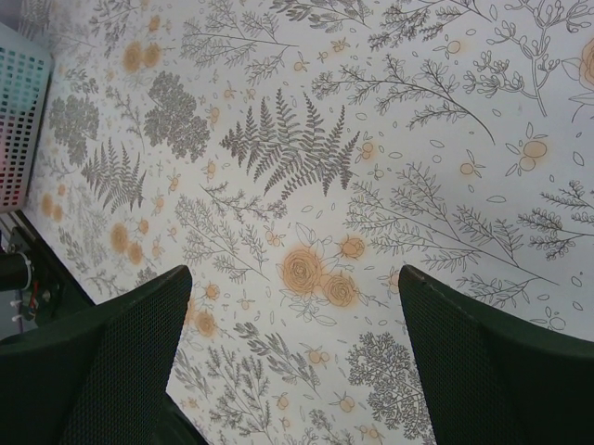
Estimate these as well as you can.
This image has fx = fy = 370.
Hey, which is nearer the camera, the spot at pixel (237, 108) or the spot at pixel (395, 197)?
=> the spot at pixel (395, 197)
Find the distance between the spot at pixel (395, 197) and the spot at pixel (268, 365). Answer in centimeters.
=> 20.2 centimetres
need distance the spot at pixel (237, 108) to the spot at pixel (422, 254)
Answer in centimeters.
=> 23.4 centimetres
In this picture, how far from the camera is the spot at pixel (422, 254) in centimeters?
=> 27.5 centimetres
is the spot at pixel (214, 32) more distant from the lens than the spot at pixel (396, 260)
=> yes
